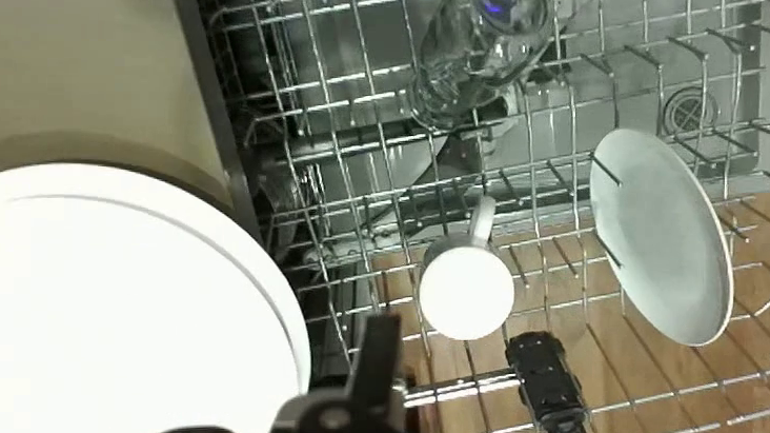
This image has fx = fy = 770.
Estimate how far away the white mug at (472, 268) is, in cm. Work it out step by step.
Physical size ≈ 7.5 cm
Edge pixels: (417, 281), (503, 261)
Apparent size = √((503 − 417)² + (281 − 261)²) = 88 px
Distance = focal length × physical size / apparent size = 770 × 7.5 / 88 = 65.6 cm
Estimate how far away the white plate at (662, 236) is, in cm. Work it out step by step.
Physical size ≈ 20.1 cm
Edge pixels: (610, 131), (713, 341)
Apparent size = √((713 − 610)² + (341 − 131)²) = 234 px
Distance = focal length × physical size / apparent size = 770 × 20.1 / 234 = 66.1 cm
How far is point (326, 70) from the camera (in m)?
0.67
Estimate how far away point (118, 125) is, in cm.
35.9
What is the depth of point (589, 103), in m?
0.71
